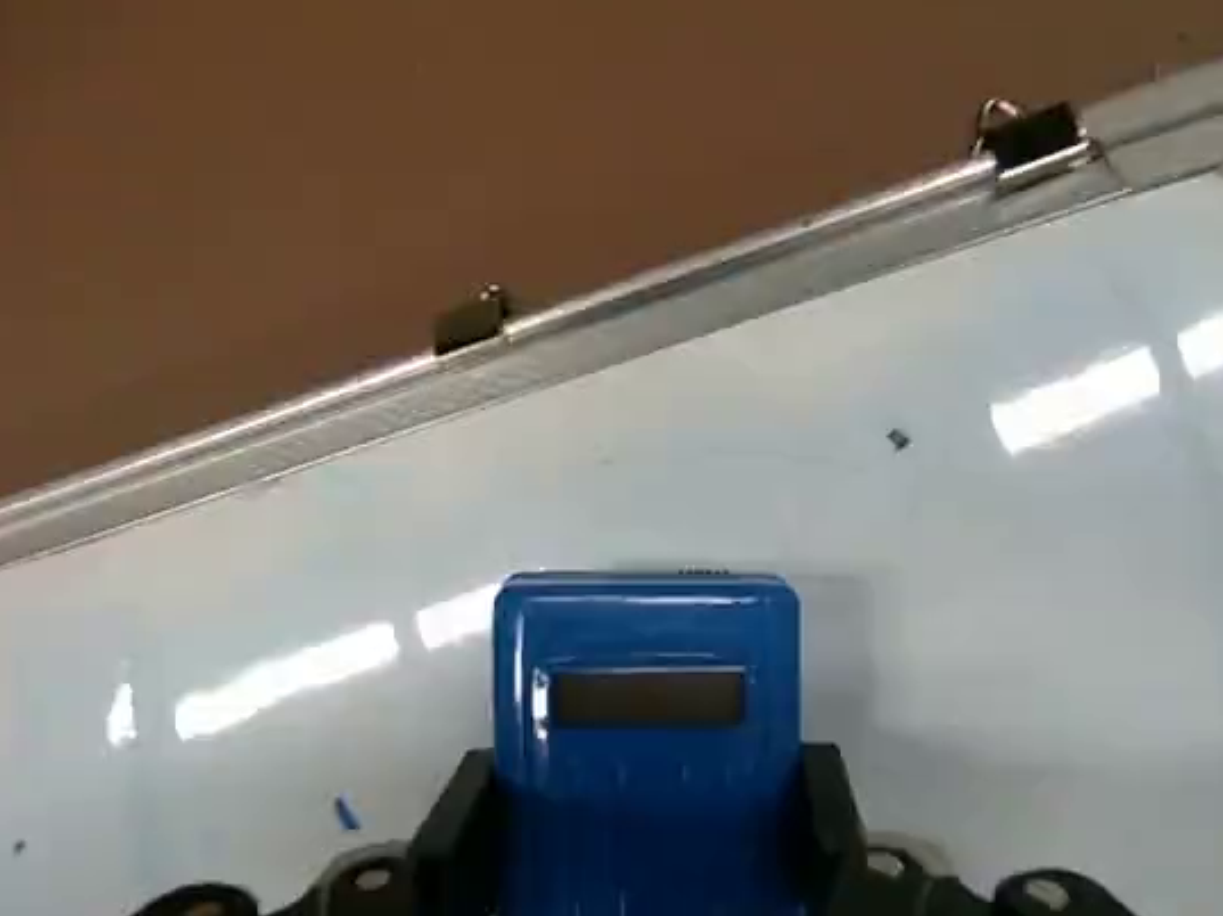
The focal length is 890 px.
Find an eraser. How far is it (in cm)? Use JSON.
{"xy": [645, 702], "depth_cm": 13.5}
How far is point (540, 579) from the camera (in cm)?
14.2
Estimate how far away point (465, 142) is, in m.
0.215
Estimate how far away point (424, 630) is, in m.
0.191
